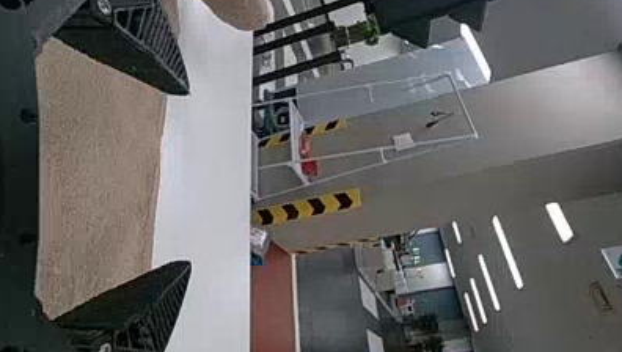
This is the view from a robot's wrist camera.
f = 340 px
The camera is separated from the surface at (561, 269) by 388.7 cm.
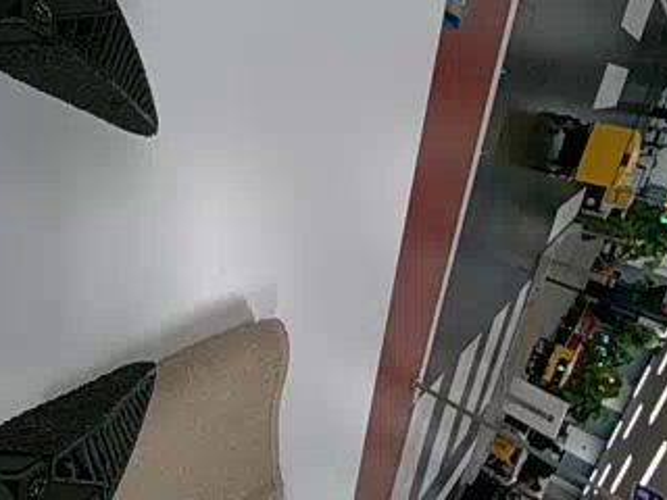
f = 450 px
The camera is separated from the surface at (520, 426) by 800.5 cm.
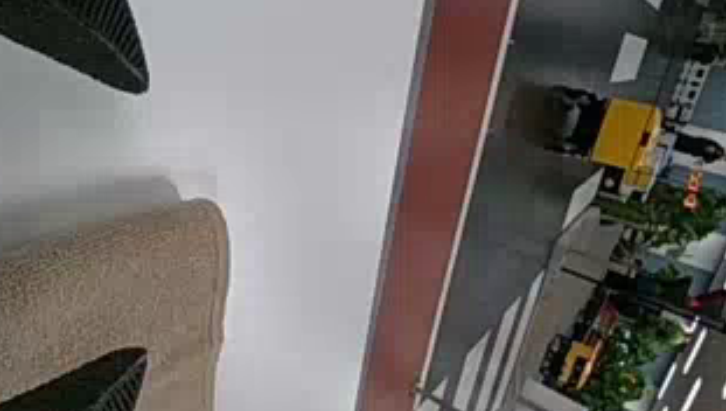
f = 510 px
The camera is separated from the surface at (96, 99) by 23.2 cm.
